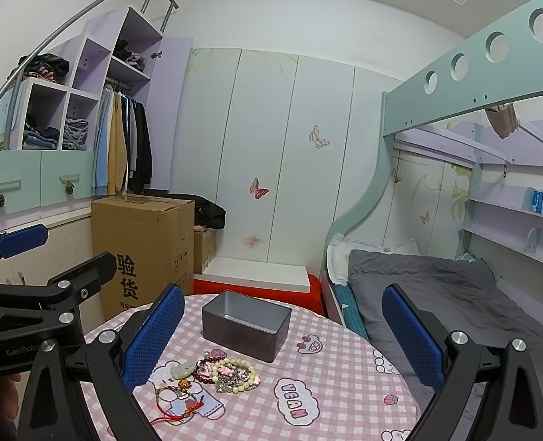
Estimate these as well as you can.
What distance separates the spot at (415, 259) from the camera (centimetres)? About 130.1 centimetres
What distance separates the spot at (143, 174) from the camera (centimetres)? About 138.4 centimetres
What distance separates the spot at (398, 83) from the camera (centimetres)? About 138.7 centimetres
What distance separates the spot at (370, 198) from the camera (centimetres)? About 152.8 centimetres
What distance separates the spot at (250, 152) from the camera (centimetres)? About 153.9 centimetres
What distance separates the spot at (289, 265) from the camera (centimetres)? About 167.3 centimetres
